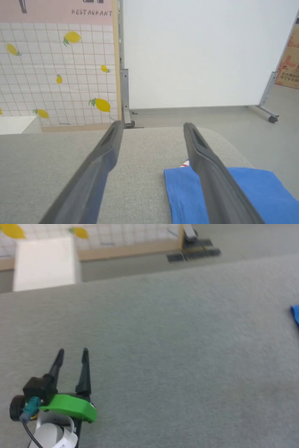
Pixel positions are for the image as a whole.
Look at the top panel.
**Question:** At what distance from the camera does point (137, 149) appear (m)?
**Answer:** 0.348

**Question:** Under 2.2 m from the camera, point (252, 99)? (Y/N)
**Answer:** Y

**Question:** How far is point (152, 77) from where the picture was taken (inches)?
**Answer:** 37.4

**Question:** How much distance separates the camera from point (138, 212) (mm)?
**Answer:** 228

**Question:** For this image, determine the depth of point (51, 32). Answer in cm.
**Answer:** 61.4

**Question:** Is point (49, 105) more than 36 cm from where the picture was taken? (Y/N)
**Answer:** Y

